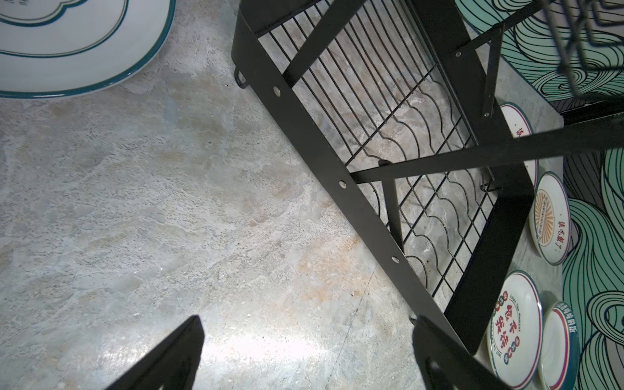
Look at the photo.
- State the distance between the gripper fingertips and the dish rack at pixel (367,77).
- around 29.5 cm
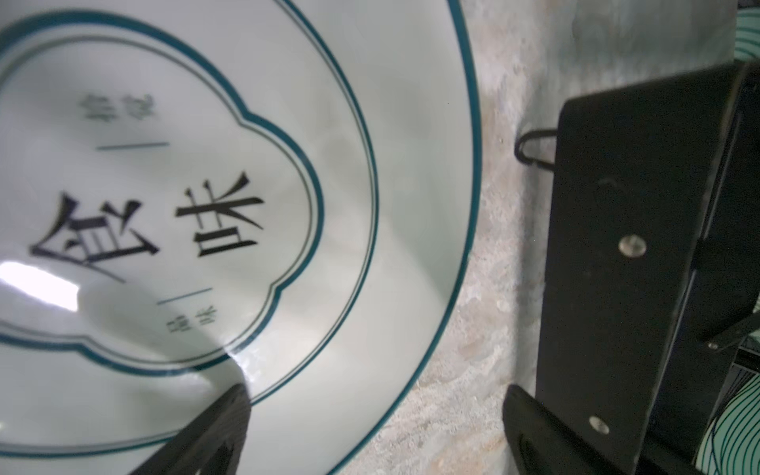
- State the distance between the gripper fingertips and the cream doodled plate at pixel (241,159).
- around 8.8 cm
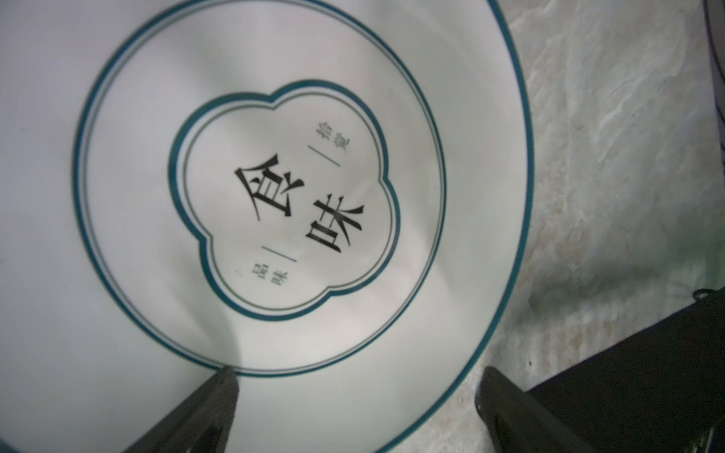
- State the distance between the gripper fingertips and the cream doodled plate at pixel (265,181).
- around 7.9 cm
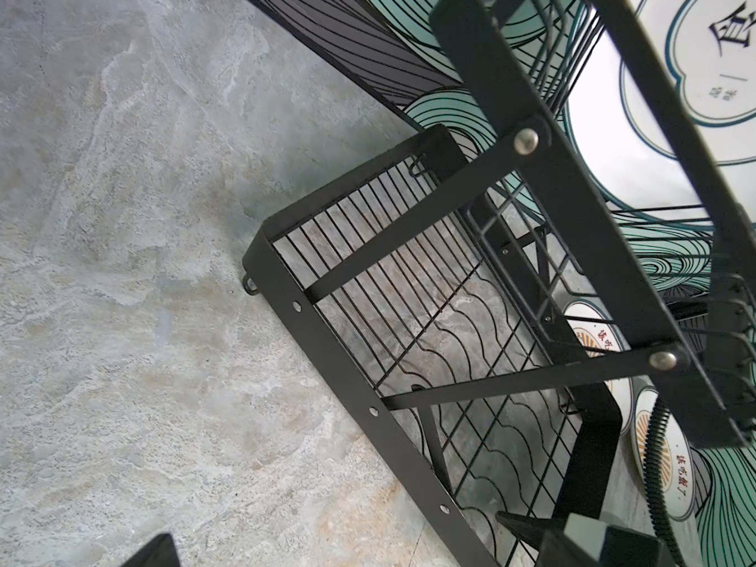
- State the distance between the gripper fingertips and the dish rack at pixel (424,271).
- around 36.9 cm
